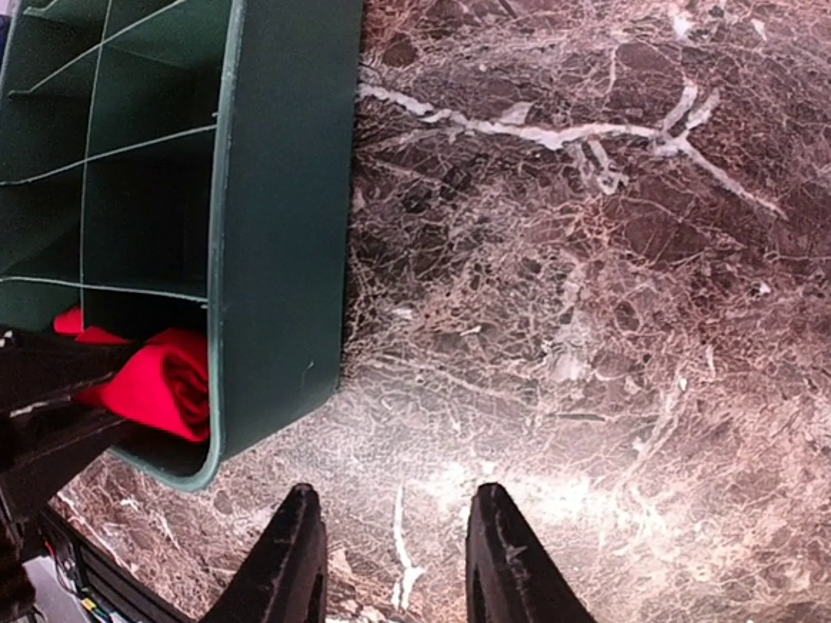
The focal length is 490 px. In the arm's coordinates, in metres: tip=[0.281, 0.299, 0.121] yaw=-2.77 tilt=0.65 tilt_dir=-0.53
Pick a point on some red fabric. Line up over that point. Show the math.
Red fabric: at (159, 392)
Where the gripper would land: (528, 390)
Error right in the image ≈ -0.098 m
Error up in the image ≈ 0.007 m
Image right, in the arm's axes = (cos(yaw), sin(yaw)) = (cos(-2.77), sin(-2.77)) = (-0.932, -0.363)
Image up, in the arm's axes = (-sin(yaw), cos(yaw)) = (0.363, -0.932)
Move = error right · image right + error up · image up = -0.098 · (-0.932, -0.363) + 0.007 · (0.363, -0.932) = (0.094, 0.029) m
Target = tip + move = (0.281, 0.299) + (0.094, 0.029) = (0.375, 0.328) m
Length of the move = √(0.094² + 0.029²) = 0.098 m
Lined up to begin with (within 0.02 m)? 0.098 ≥ 0.02, so no
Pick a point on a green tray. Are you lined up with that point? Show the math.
Green tray: at (234, 225)
Where the gripper would land: (528, 390)
Error right in the image ≈ -0.068 m
Error up in the image ≈ 0.058 m
Image right, in the arm's axes = (cos(yaw), sin(yaw)) = (cos(-2.77), sin(-2.77)) = (-0.932, -0.363)
Image up, in the arm's axes = (-sin(yaw), cos(yaw)) = (0.363, -0.932)
Move = error right · image right + error up · image up = -0.068 · (-0.932, -0.363) + 0.058 · (0.363, -0.932) = (0.084, -0.029) m
Target = tip + move = (0.281, 0.299) + (0.084, -0.029) = (0.365, 0.270) m
Length of the move = √(0.084² + (-0.029)²) = 0.089 m
Lined up (within 0.02 m)? 0.089 ≥ 0.02, so no
